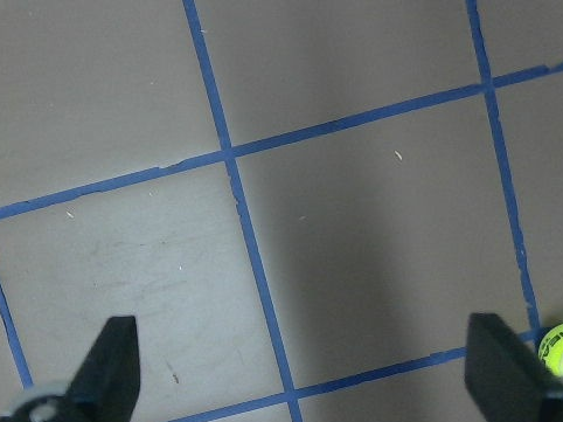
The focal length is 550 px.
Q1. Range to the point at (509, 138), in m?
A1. The camera is 0.500 m from the point at (509, 138).

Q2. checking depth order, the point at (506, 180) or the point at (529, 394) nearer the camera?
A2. The point at (529, 394) is the nearer one.

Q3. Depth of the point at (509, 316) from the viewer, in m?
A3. About 0.524 m.

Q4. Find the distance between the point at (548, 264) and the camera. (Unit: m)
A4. Around 0.519 m.

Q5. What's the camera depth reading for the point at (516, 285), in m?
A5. 0.520 m, roughly.

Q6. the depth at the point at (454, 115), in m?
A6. Maybe 0.494 m.

